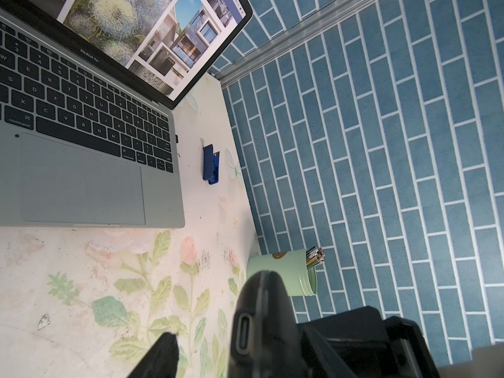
What's the left-right, up-down, front-back correction to get the jaws on the laptop near x=62, y=77 (inches)?
=> 8.3 left, 3.9 up and 9.5 forward
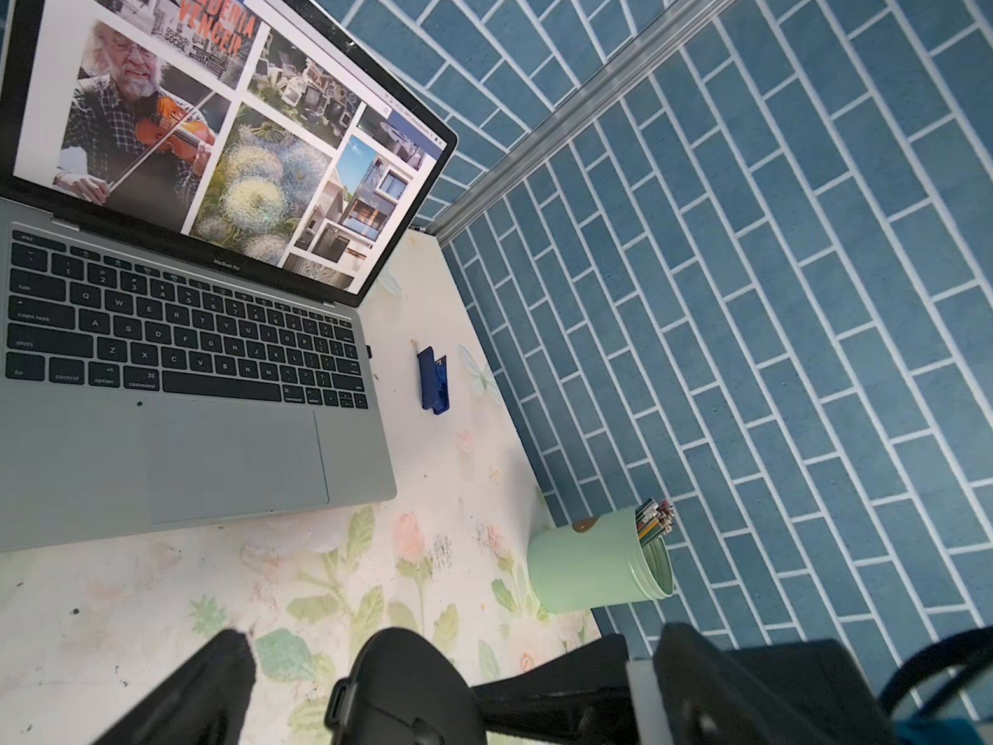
What's the left-right, up-down, front-back correction to get the jaws on the laptop near x=215, y=158 (inches)?
=> 7.2 left, 3.5 up and 12.1 forward
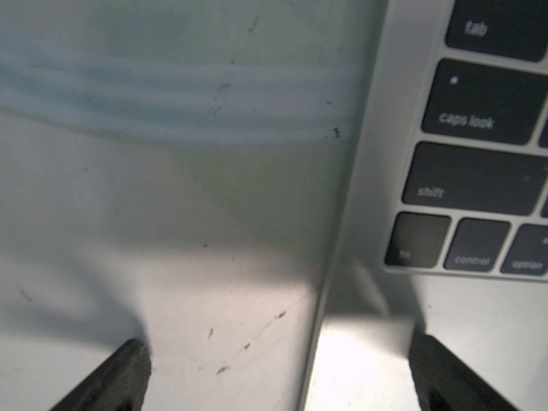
What's the left-right, up-down, front-back correction to get the jaws on the laptop near x=518, y=239 (inches)?
=> 2.9 right, 1.4 up and 0.3 forward
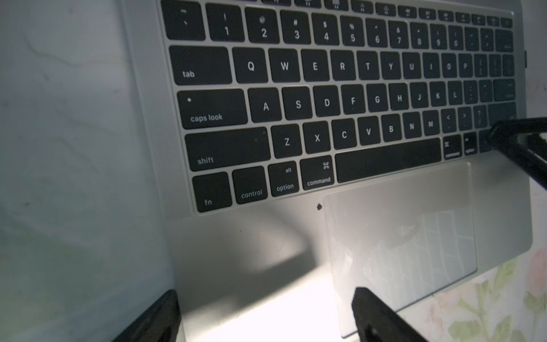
What's the left-right, up-down, front-back correction to get the jaws on the laptop near x=322, y=112 (inches)?
=> 1.3 right, 2.8 up and 2.3 forward
